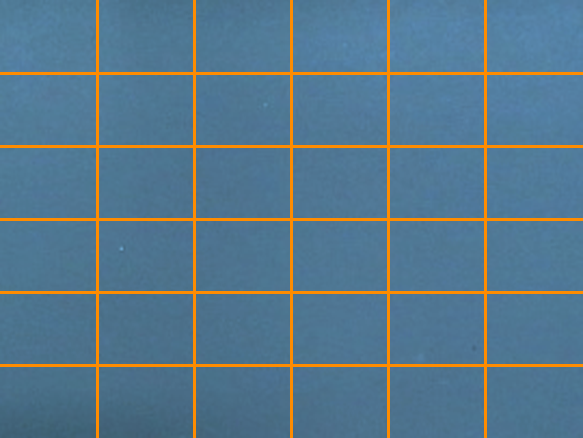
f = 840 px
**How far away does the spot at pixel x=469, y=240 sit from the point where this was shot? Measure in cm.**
57.7 centimeters

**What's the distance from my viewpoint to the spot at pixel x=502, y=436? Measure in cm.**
58.7 centimeters

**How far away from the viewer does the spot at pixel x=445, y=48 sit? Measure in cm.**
56.8 centimeters

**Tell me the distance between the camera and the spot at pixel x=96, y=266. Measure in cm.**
58.3 centimeters

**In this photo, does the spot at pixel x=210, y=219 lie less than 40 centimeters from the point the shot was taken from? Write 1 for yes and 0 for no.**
0

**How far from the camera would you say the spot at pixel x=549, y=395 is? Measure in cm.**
58.4 centimeters

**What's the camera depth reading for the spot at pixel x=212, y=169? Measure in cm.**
57.7 centimeters

